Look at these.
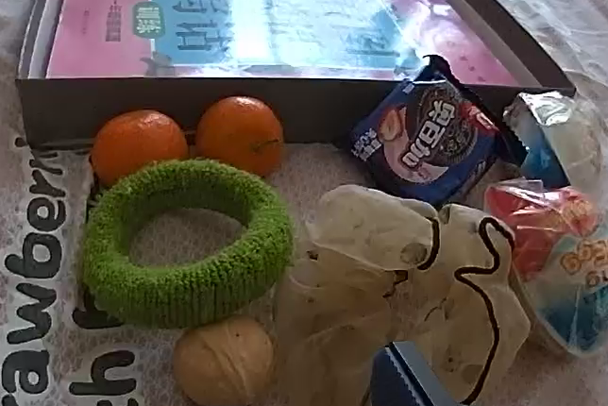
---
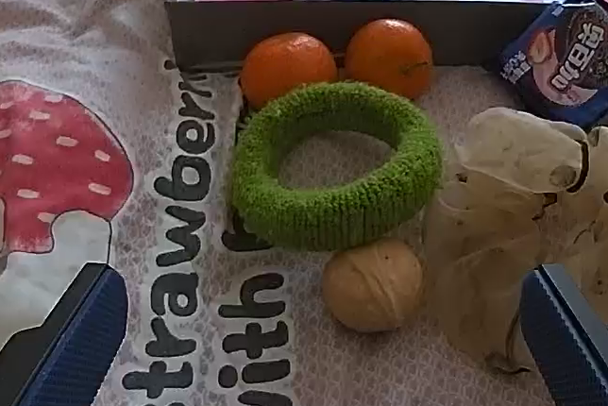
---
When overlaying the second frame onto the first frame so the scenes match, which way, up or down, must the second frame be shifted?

down

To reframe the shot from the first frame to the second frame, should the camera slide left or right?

left

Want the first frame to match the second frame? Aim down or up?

down

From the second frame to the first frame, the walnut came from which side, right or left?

right

